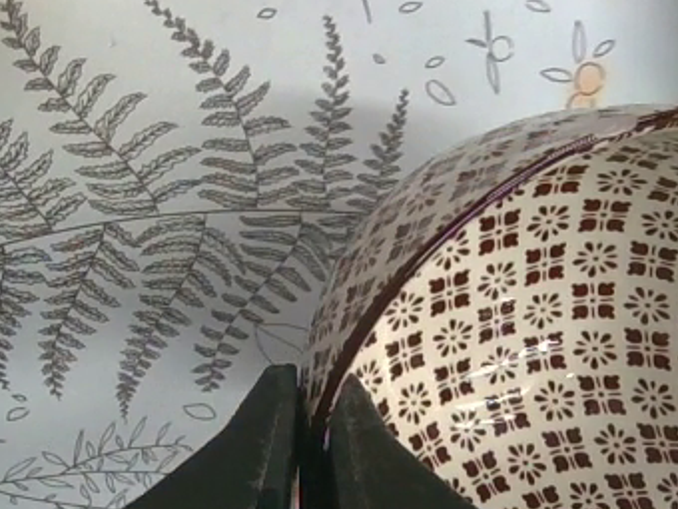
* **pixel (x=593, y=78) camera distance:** 22.5 cm
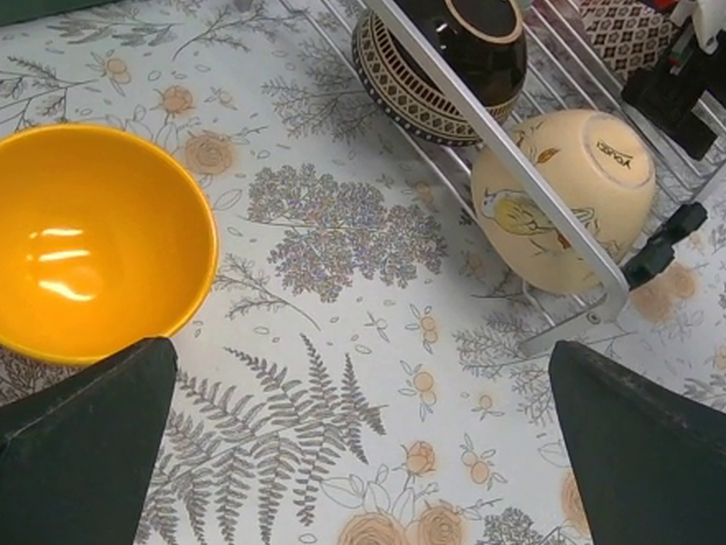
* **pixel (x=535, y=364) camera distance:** 41.4 cm
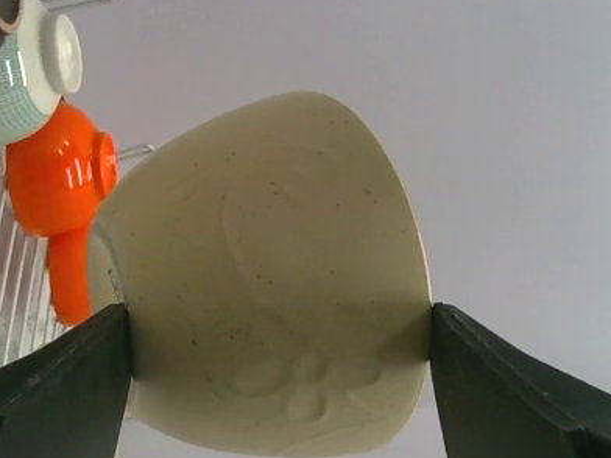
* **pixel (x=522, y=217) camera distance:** 73.1 cm
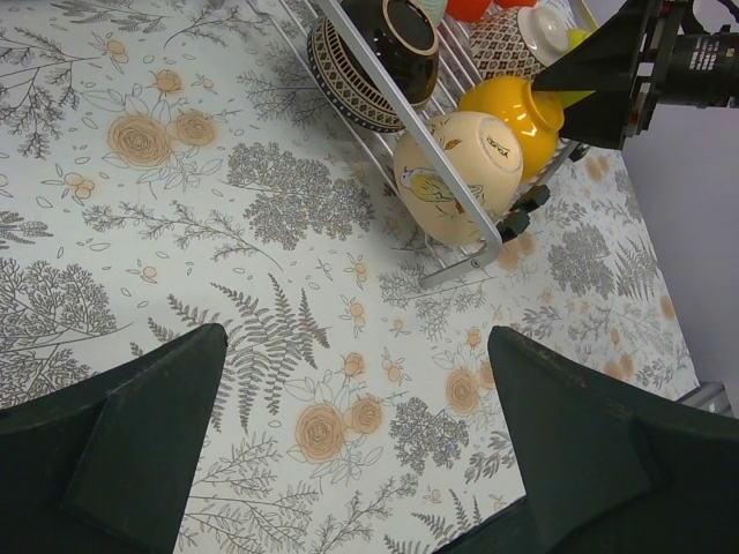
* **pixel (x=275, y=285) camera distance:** 33.2 cm
